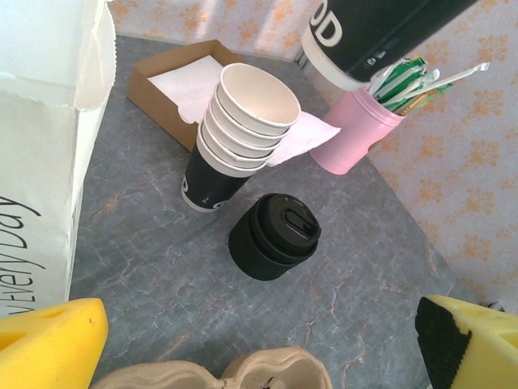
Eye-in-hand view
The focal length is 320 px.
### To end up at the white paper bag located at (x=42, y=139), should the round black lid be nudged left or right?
Left

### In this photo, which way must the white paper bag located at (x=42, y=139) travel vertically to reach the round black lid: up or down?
Down

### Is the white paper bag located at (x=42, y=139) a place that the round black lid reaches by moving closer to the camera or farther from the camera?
Closer

